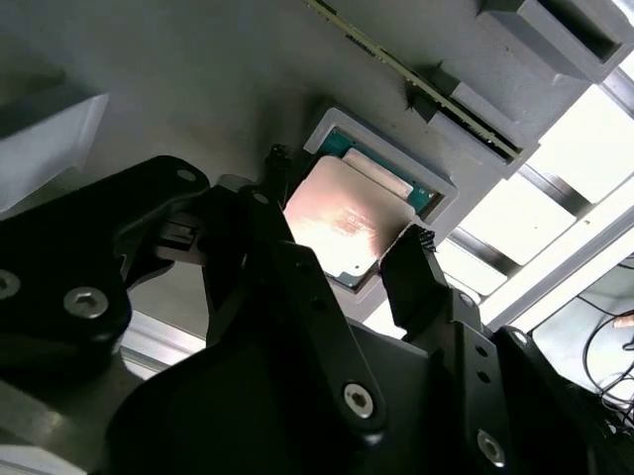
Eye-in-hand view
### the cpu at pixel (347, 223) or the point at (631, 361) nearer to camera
The cpu at pixel (347, 223).

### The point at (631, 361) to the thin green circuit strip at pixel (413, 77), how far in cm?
157.8 cm.

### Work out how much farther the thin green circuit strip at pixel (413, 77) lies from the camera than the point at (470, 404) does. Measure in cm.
4.5 cm.

